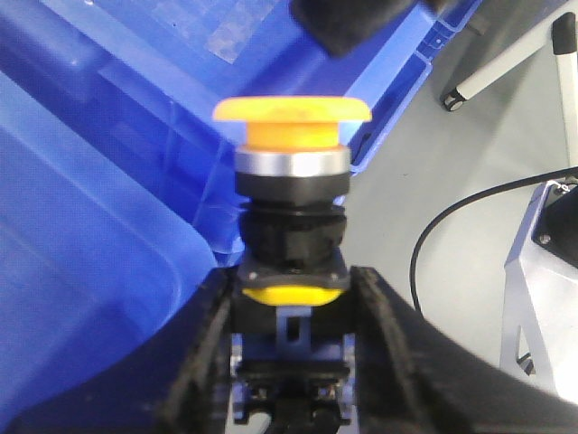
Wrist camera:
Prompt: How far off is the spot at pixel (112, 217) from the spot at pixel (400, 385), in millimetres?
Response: approximately 116 millimetres

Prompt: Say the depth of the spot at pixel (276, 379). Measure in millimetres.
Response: approximately 110 millimetres

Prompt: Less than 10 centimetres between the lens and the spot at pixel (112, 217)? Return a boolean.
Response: false

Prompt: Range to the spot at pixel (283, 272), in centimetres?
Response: approximately 10.6 centimetres

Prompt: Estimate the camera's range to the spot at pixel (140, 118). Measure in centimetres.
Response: approximately 22.6 centimetres

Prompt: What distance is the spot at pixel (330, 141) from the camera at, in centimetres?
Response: approximately 10.5 centimetres

